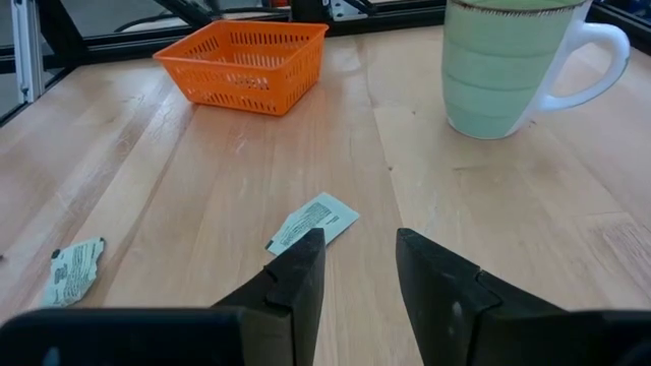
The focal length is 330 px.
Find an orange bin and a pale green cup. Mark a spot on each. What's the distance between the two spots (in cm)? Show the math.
Orange bin: at (247, 69), depth ≈ 29.6 cm
Pale green cup: at (512, 39), depth ≈ 20.4 cm
Difference across the image ≈ 18.7 cm
Depth difference = 29.6 - 20.4 = 9.2 cm
Straight-line distance = √(difference across the image² + depth difference²) = √(18.7² + 9.2²) = 20.8 cm
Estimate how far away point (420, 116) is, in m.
0.307
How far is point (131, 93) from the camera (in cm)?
40.5
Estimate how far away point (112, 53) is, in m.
0.487
